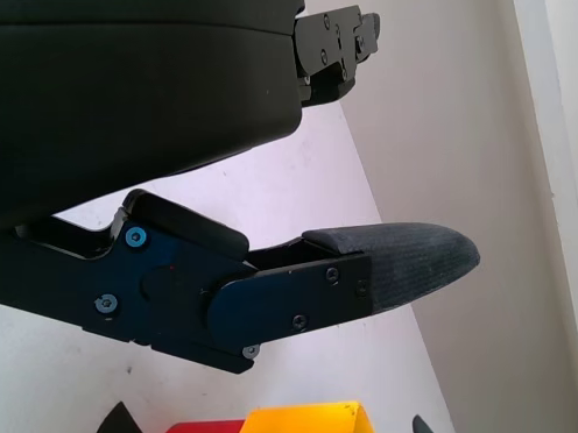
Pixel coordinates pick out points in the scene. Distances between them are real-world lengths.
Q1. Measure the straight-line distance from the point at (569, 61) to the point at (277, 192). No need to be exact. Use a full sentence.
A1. Taking depth into account, the point at (569, 61) and the point at (277, 192) are 33 centimetres apart.

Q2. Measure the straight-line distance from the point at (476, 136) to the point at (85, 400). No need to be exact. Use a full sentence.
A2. Taking depth into account, the point at (476, 136) and the point at (85, 400) are 44 centimetres apart.

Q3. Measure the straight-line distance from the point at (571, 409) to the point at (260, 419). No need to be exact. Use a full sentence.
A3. Taking depth into account, the point at (571, 409) and the point at (260, 419) are 61 centimetres apart.

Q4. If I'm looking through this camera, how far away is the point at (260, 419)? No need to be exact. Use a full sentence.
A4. The point at (260, 419) lies at roughly 18 centimetres from the camera.

